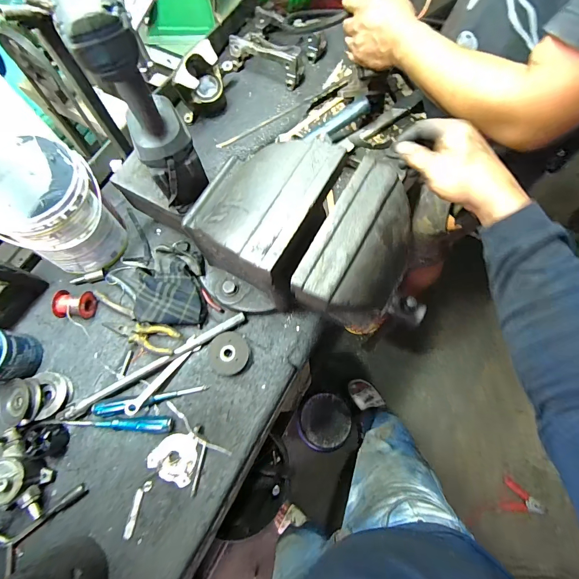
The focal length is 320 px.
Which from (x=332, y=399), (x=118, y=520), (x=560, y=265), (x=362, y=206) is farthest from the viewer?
(x=332, y=399)

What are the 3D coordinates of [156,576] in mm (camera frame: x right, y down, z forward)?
(-212, 460, 519)

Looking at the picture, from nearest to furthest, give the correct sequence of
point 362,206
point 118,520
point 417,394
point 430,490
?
point 362,206 → point 118,520 → point 430,490 → point 417,394

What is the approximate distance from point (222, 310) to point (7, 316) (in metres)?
0.410

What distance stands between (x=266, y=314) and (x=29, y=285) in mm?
473

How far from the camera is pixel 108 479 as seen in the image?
0.556m

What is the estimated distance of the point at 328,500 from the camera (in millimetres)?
1228

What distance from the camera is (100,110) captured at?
62.2 centimetres

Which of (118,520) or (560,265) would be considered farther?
(118,520)

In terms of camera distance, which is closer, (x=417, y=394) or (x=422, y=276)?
(x=422, y=276)

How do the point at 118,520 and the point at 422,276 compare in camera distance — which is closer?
the point at 118,520

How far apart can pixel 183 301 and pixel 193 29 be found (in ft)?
2.863

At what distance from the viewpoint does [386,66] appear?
57.9 cm

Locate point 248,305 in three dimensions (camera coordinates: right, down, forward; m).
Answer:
(-0.076, 0.031, 0.608)

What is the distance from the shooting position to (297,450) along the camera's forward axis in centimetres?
128.6

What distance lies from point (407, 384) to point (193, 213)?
1274 millimetres

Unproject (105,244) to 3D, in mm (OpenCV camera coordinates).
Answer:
(-362, -89, 638)

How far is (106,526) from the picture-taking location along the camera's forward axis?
0.531 meters

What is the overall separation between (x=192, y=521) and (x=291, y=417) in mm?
796

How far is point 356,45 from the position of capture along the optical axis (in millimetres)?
574

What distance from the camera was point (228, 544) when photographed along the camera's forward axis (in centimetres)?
125.0

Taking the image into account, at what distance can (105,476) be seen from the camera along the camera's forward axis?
55.9cm

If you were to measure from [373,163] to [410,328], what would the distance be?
1144 millimetres
